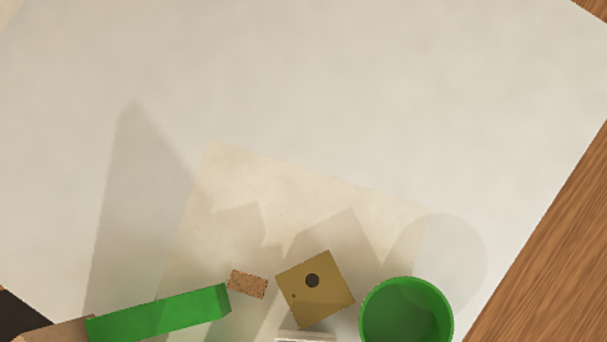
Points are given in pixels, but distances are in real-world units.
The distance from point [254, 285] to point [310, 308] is 9.6 centimeters.
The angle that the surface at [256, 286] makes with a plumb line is 89°.
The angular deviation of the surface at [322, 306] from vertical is 90°.
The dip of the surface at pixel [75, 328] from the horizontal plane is 90°.
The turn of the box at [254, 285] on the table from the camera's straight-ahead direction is 71°.
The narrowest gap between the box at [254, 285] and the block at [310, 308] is 1.4 centimeters.
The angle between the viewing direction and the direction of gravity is 10°.
